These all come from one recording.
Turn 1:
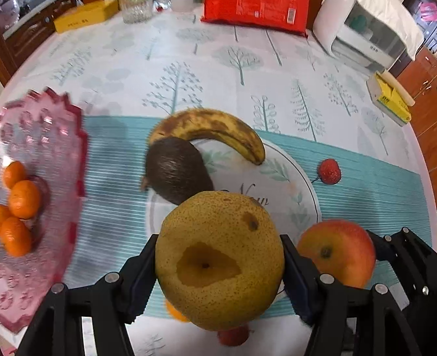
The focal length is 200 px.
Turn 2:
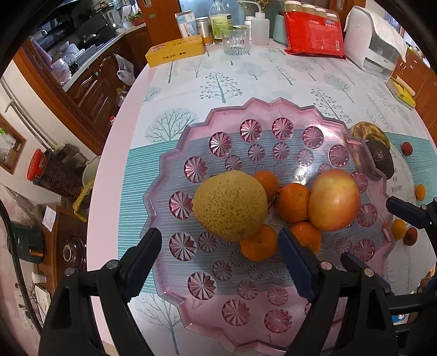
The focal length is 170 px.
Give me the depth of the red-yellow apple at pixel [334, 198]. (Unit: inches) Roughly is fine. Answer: Approximately 5 inches.
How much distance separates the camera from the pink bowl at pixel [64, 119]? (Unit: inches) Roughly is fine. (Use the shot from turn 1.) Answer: About 6 inches from the camera.
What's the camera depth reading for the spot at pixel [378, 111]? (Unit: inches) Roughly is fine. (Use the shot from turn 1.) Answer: That's 15 inches.
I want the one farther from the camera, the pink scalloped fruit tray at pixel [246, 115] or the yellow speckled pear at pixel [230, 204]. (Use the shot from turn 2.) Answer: I think the pink scalloped fruit tray.
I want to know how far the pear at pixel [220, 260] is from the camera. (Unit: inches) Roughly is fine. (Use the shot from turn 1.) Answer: Its depth is about 3 inches.
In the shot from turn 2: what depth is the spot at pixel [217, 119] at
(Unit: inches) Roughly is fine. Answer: Around 7 inches.
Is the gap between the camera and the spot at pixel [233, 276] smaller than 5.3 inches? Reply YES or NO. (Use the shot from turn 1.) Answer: YES
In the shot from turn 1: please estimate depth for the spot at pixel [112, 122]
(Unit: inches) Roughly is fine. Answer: Somewhere near 9 inches.
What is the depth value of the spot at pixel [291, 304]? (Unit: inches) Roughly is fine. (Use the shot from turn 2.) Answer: I'd estimate 5 inches.
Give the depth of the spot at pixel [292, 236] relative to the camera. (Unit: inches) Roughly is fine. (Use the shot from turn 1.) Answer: About 8 inches.
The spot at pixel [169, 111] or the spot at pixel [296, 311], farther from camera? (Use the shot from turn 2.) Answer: The spot at pixel [169, 111] is more distant.
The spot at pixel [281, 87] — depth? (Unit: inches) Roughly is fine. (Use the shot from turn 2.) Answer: Maybe 12 inches.
